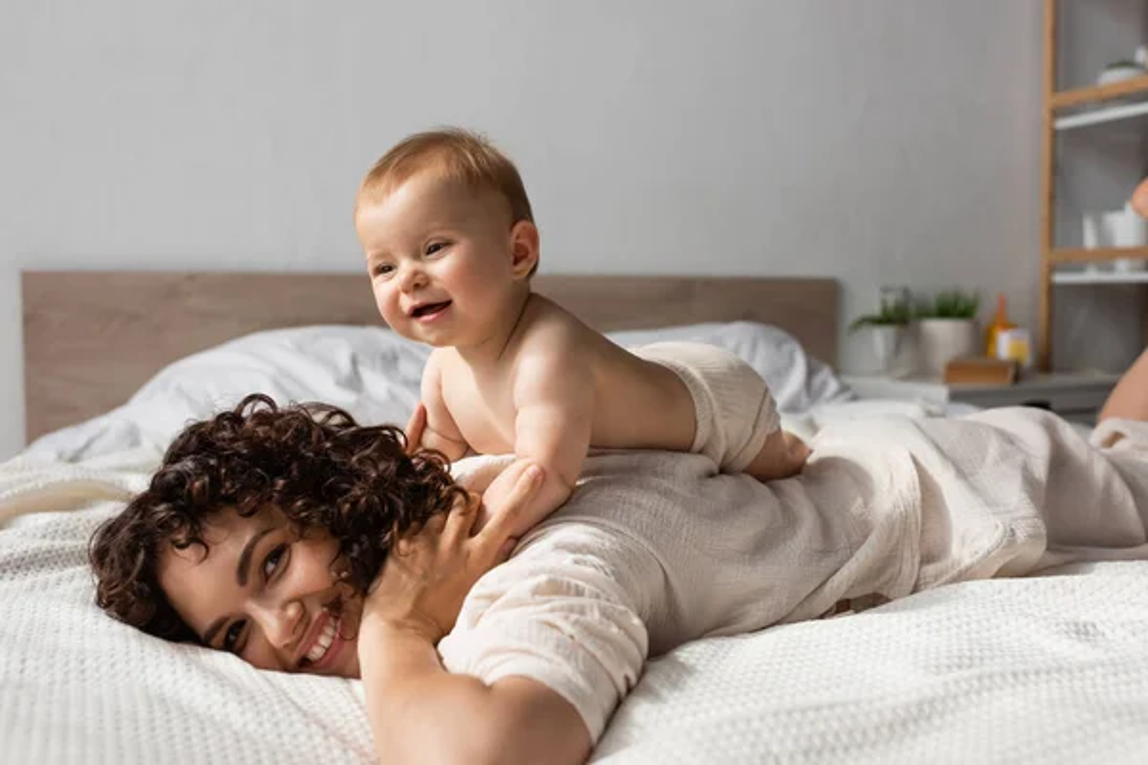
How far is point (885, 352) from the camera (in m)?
3.264
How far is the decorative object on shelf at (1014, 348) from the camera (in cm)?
330.1
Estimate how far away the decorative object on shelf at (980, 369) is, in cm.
302.3
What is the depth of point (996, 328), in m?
3.410
